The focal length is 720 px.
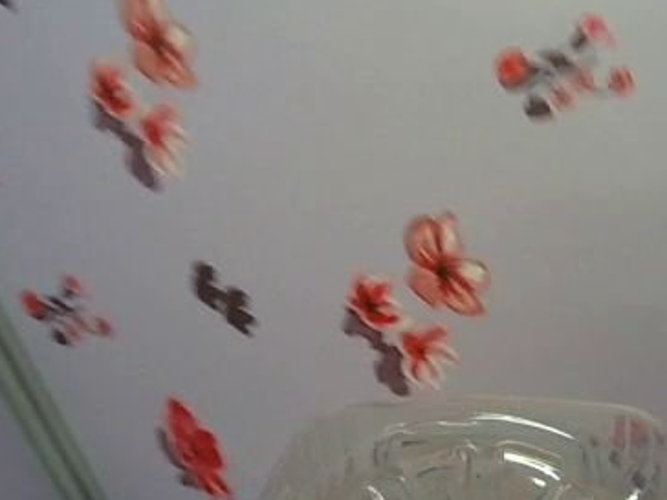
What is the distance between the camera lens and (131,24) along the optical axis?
1.652 ft

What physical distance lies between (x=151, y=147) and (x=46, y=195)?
146 mm

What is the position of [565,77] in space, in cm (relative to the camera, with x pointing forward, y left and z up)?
(35.2, -11.6, 8.7)

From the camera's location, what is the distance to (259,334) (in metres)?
0.566

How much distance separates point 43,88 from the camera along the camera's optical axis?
1.907 ft

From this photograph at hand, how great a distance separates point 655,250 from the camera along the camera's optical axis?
35.9cm

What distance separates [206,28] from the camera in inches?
18.50

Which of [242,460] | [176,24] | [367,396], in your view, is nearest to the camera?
[176,24]

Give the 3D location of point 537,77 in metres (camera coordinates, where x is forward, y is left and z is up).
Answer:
(0.360, -0.104, 0.088)

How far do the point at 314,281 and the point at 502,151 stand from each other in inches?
7.01

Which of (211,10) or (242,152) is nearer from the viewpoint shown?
(211,10)

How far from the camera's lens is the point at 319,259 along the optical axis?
1.633 feet

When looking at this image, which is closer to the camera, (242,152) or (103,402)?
(242,152)

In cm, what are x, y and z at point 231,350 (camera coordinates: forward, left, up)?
(59.3, 8.1, -8.3)

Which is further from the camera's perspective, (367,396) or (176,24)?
(367,396)

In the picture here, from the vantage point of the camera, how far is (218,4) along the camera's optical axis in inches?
17.99

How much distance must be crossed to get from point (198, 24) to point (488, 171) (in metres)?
0.208

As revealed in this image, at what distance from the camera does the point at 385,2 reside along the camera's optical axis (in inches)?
15.46

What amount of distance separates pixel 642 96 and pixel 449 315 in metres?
0.184

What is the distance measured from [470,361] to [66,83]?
1.174 ft

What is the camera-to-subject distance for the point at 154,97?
0.521 metres

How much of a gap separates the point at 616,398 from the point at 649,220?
0.117m

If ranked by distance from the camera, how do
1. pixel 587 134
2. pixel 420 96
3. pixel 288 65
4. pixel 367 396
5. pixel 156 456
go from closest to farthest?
1. pixel 587 134
2. pixel 420 96
3. pixel 288 65
4. pixel 367 396
5. pixel 156 456
